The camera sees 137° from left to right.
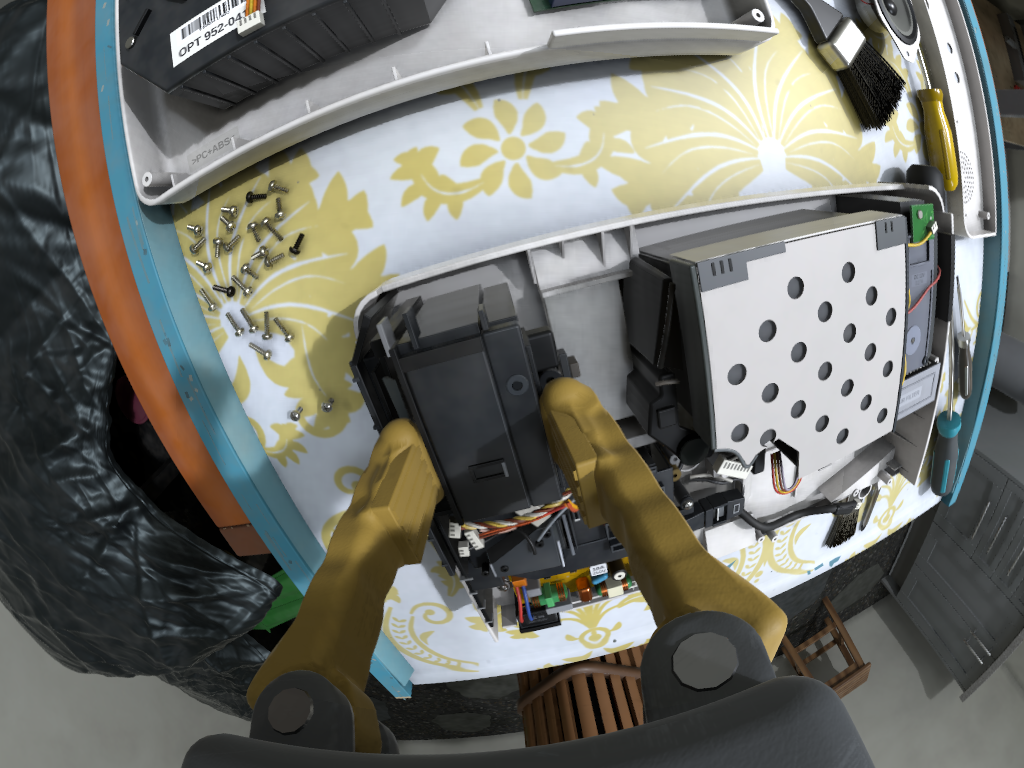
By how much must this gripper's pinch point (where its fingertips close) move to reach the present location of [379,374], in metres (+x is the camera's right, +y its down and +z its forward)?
(-0.037, -0.021, 0.005)

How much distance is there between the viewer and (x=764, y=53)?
147 millimetres

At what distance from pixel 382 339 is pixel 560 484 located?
0.250 feet

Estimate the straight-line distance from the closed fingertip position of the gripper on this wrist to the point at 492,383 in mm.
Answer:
23

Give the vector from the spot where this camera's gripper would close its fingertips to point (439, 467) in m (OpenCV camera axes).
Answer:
(-0.015, 0.008, -0.006)

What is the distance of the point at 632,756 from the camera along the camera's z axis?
29 millimetres

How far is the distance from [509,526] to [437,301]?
0.089m

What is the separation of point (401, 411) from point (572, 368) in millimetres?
58

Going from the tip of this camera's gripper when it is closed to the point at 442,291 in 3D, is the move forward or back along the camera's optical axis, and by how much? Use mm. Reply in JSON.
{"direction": "forward", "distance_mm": 45}

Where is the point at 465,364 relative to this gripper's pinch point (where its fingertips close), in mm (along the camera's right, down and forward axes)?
(-6, -23, -17)

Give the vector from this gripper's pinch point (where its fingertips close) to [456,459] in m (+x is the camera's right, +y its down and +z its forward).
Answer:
(-0.010, 0.005, -0.006)

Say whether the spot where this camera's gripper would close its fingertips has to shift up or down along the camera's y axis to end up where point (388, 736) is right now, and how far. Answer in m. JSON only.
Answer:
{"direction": "down", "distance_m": 0.049}

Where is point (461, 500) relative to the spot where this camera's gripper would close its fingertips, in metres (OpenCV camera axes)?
(-0.009, 0.020, 0.001)

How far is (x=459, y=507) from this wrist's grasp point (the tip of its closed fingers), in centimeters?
2.5

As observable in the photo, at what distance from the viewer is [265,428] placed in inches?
8.38

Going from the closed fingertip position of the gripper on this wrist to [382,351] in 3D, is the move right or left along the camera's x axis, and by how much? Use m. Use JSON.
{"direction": "left", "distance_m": 0.031}

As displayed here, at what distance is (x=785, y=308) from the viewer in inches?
4.79

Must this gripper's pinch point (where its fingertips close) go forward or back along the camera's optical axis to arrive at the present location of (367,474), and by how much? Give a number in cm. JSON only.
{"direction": "back", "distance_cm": 1.9}

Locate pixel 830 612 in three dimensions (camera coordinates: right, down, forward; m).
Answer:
(1.508, 1.082, 1.425)

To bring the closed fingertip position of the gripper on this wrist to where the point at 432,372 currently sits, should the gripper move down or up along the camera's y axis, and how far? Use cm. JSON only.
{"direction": "up", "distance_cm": 2.1}
